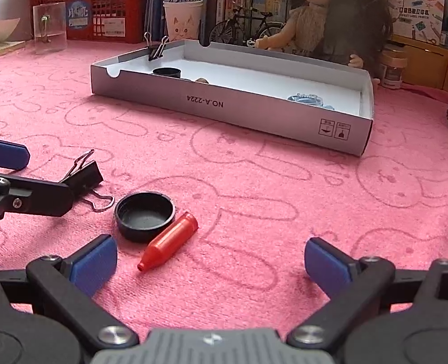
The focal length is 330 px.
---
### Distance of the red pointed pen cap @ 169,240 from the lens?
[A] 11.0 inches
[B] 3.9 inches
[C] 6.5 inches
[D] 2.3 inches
C

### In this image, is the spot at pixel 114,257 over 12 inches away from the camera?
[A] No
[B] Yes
A

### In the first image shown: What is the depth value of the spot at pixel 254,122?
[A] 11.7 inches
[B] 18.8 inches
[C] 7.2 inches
A

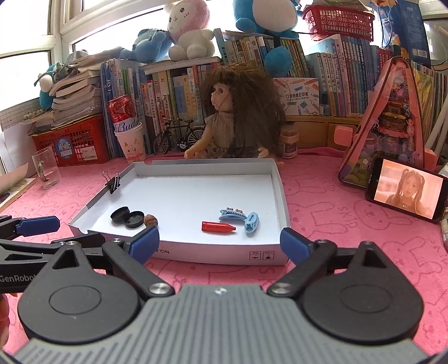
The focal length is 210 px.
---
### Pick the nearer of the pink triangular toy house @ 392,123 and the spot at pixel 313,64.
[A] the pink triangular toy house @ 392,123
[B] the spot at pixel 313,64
A

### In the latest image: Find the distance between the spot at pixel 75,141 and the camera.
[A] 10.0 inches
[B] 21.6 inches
B

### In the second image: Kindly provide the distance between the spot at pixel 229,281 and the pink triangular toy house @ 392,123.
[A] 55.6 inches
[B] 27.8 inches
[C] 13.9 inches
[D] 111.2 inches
C

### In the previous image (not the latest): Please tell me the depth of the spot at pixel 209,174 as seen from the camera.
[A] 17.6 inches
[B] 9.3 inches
B

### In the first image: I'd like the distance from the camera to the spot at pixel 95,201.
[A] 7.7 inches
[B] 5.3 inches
A

